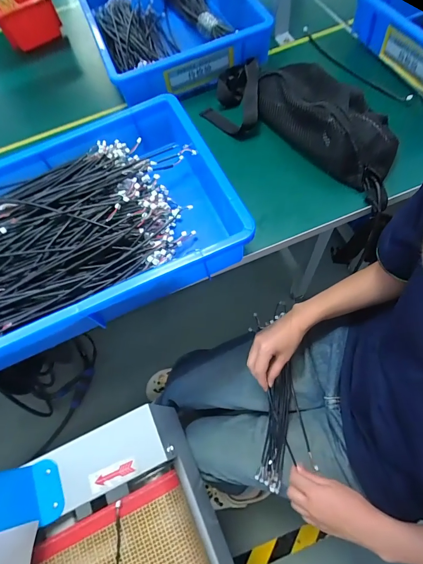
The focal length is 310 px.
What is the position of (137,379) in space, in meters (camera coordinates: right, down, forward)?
(-0.255, 0.337, 1.074)

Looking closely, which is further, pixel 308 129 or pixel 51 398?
pixel 51 398

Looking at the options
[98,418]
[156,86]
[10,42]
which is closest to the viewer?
[156,86]

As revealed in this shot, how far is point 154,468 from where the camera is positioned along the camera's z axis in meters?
0.446

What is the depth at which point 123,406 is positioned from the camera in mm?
1064

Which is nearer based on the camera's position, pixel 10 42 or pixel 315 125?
pixel 315 125

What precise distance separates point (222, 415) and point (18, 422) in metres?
0.812

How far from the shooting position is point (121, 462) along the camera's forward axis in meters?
0.447

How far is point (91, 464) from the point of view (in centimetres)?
45.1

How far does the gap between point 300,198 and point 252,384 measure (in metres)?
0.346

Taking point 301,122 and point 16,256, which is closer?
point 16,256

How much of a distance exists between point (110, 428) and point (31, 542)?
154 millimetres

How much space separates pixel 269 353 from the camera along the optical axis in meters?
0.478

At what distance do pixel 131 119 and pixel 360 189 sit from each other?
0.354 m

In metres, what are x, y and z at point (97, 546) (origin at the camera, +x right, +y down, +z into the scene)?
(-0.154, 0.357, 0.419)

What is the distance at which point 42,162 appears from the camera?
18.48 inches

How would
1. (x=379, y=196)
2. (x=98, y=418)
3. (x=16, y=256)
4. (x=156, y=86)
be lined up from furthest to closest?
1. (x=98, y=418)
2. (x=156, y=86)
3. (x=379, y=196)
4. (x=16, y=256)

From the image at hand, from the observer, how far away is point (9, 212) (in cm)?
42.3

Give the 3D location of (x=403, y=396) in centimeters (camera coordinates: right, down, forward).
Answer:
(23.6, 14.0, 38.1)

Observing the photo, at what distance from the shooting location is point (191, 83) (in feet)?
1.844

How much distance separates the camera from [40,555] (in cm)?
41.8

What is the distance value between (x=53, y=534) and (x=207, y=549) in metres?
0.217

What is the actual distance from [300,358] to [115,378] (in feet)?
2.440
